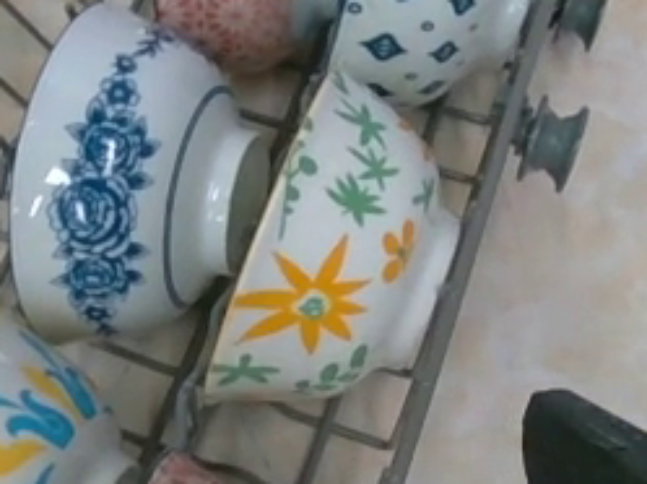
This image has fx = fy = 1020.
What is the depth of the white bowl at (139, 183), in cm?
32.4
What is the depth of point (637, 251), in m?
0.40
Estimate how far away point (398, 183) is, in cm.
29.4
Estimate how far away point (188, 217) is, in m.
0.31
